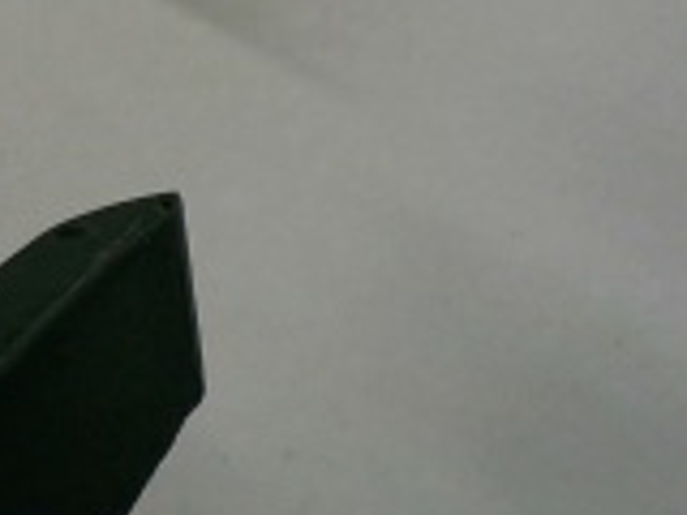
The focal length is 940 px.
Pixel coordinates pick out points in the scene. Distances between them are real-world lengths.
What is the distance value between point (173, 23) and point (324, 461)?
0.10 m

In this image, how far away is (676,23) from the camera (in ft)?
0.52

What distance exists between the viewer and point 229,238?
0.524ft

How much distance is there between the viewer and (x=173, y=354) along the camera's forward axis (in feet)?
0.30

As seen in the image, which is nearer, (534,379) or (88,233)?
(88,233)

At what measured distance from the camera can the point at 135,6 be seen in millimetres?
194

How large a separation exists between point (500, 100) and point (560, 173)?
19 millimetres

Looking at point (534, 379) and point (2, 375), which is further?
point (534, 379)

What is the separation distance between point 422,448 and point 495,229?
36 mm

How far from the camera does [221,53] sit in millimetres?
182

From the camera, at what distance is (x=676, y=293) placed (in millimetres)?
134

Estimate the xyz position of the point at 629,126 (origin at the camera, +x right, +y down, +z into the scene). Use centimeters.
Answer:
(4.8, -2.2, 15.0)

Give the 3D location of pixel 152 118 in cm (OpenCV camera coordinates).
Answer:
(-3.3, -2.6, 17.7)

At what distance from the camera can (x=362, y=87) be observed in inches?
6.65

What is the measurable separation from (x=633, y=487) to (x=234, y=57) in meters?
0.11

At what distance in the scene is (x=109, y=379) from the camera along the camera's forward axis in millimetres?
81

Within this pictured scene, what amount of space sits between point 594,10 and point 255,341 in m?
0.08

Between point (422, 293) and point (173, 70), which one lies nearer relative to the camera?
point (422, 293)

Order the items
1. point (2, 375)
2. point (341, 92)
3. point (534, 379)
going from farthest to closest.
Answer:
point (341, 92), point (534, 379), point (2, 375)

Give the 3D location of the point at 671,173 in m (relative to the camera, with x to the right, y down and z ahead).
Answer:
(0.053, -0.013, 0.144)

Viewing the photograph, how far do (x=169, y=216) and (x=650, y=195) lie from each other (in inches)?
3.32

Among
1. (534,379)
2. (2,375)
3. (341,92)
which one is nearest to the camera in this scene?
(2,375)

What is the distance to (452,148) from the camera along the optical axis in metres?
0.16
